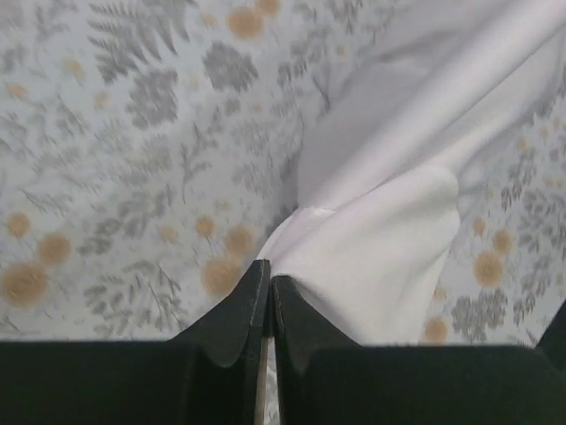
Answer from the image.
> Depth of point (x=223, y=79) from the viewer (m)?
Approx. 0.457 meters.
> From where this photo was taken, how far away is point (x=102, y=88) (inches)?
Approx. 16.5 inches.
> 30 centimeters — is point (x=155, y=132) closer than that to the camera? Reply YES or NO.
NO.
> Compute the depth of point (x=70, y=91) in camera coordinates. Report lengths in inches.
Approx. 16.1 inches.
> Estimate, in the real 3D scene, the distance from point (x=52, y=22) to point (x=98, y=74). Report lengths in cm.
Approx. 7.0 centimeters.
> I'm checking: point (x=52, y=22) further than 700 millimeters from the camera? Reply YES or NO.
NO.
